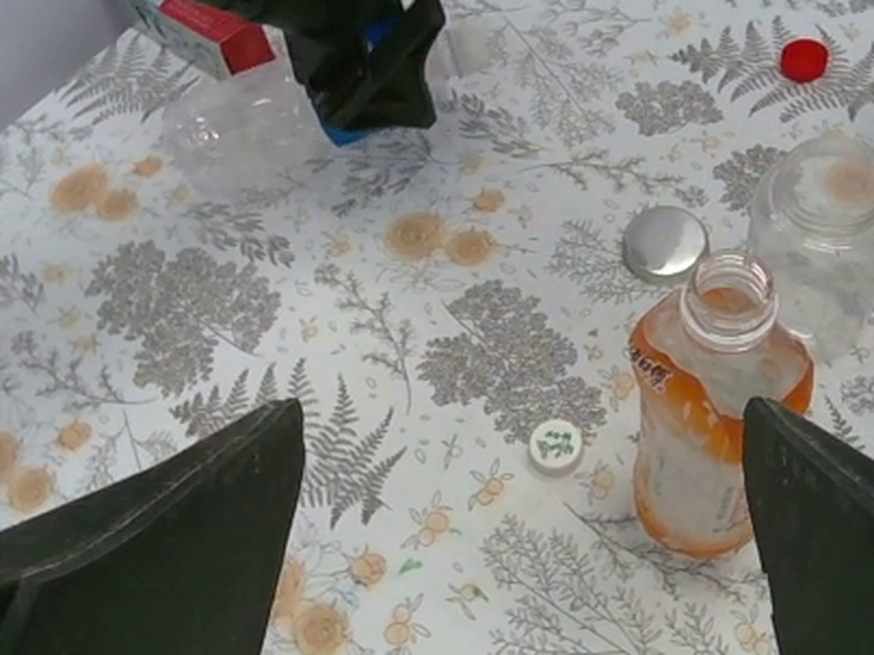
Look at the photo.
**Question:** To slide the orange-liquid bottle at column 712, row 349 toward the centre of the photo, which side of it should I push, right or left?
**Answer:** Right

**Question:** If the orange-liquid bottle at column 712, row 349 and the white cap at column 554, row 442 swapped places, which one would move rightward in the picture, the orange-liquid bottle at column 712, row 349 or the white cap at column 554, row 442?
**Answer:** The white cap

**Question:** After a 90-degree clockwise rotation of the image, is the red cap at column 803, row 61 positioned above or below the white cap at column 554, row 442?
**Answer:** Below

